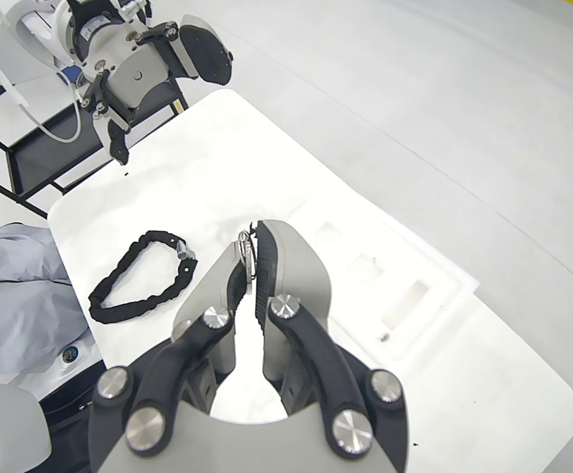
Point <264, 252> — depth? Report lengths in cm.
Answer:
11 cm
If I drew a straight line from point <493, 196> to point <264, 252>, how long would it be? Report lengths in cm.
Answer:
141 cm
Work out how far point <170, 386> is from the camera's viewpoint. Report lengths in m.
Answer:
0.06 m
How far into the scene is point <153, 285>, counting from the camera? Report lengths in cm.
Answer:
54 cm
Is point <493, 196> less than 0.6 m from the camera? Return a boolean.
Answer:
False
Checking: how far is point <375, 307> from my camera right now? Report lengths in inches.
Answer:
18 in
